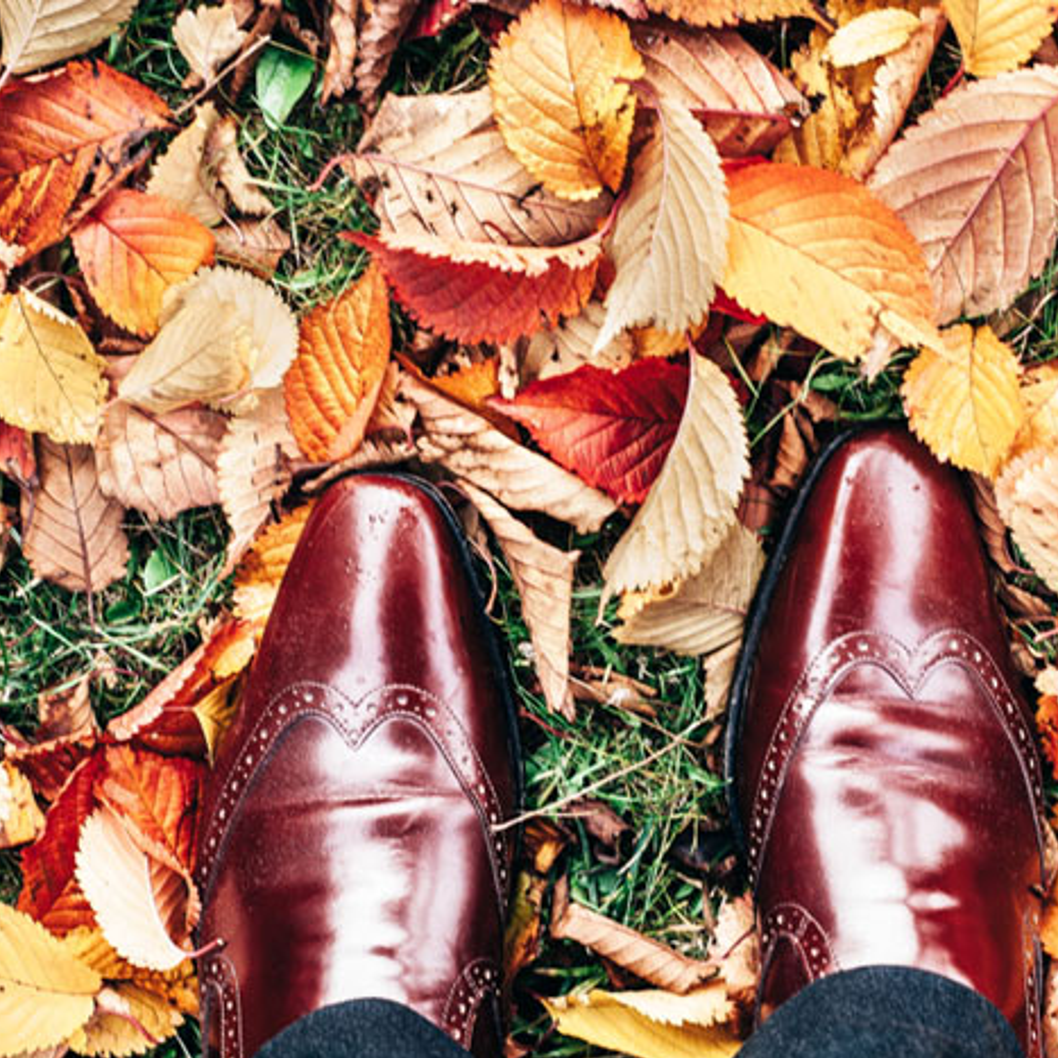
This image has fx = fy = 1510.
the burgundy leather shoe seen at (886,741) z-depth	0.526 metres.
the pair of leather shoes range from camera	0.527 metres.
true distance the spot at pixel (322,288) to the red leaf seen at (485,284)	0.072 metres.
camera-to-red leaf seen at (485,284) distance	0.487 metres.
measured distance the burgundy leather shoe seen at (886,741) to the pair of leather shoes seen at (438,762)	0.157 metres.
depth of the spot at pixel (259,329)	0.507 metres.
the spot at pixel (973,445) distance from the spot at pixel (259,329)	0.243 metres.
